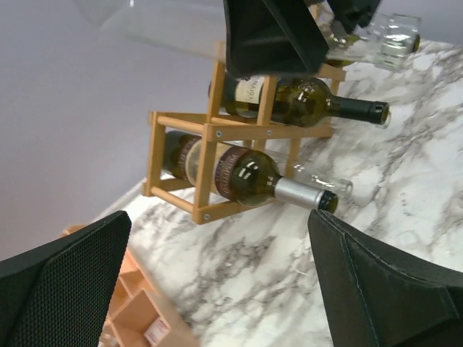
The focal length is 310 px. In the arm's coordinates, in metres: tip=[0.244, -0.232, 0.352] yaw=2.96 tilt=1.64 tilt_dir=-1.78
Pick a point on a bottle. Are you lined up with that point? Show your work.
Bottle: pixel (250, 183)
Where the gripper would land if lowered straight down: below the picture
Gap right in the picture: about -0.032 m
Gap up in the picture: about 0.172 m
Picture right, in the arm's axes = (cos(yaw), sin(yaw)) = (cos(2.96), sin(2.96)) = (-0.984, 0.181)
Picture up, in the arm's axes = (-sin(yaw), cos(yaw)) = (-0.181, -0.984)
Move = gap right * picture right + gap up * picture up = -0.032 * (-0.984, 0.181) + 0.172 * (-0.181, -0.984) = (0.000, -0.175) m
New position = tip + move = (0.244, -0.232) + (0.000, -0.175) = (0.244, -0.407) m
Distance to move = sqrt(0.000^2 + (-0.175)^2) = 0.175 m
Lined up (within 0.02 m)? 0.175 >= 0.02, so no
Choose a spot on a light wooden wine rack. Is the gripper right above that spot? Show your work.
Light wooden wine rack: pixel (218, 128)
Where the gripper would land if lowered straight down: below the picture
Gap right in the picture: about -0.046 m
Gap up in the picture: about 0.208 m
Picture right, in the arm's axes = (cos(yaw), sin(yaw)) = (cos(2.96), sin(2.96)) = (-0.984, 0.181)
Picture up, in the arm's axes = (-sin(yaw), cos(yaw)) = (-0.181, -0.984)
Move = gap right * picture right + gap up * picture up = -0.046 * (-0.984, 0.181) + 0.208 * (-0.181, -0.984) = (0.008, -0.213) m
New position = tip + move = (0.244, -0.232) + (0.008, -0.213) = (0.252, -0.445) m
Distance to move = sqrt(0.008^2 + (-0.213)^2) = 0.213 m
Lined up (within 0.02 m)? 0.213 >= 0.02, so no
